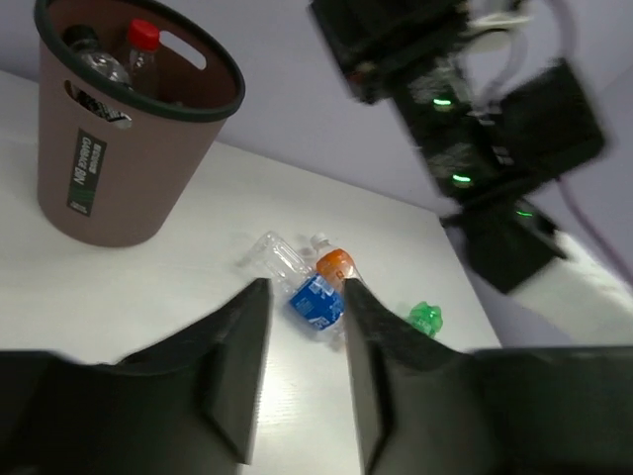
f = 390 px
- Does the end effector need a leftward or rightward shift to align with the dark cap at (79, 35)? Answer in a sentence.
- In the photo, the dark cap at (79, 35) is found to the left of the gripper.
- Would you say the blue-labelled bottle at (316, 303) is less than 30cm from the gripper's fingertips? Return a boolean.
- False
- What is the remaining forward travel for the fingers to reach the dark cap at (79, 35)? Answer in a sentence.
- To be level with the dark cap at (79, 35), the gripper must still advance 32.2cm.
